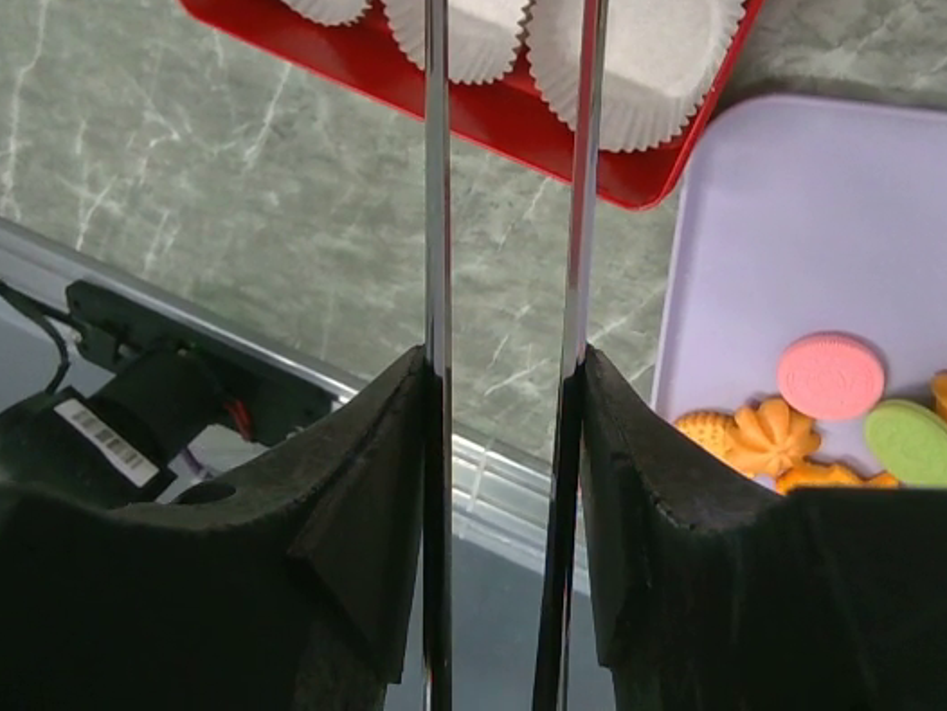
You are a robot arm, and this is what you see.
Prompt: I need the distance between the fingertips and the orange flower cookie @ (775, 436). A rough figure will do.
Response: 221 mm

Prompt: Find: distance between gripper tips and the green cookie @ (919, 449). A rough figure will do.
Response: 235 mm

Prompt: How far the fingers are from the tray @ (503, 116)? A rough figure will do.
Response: 145 mm

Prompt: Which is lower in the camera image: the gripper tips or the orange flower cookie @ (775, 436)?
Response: the orange flower cookie @ (775, 436)

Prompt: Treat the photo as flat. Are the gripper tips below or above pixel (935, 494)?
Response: above

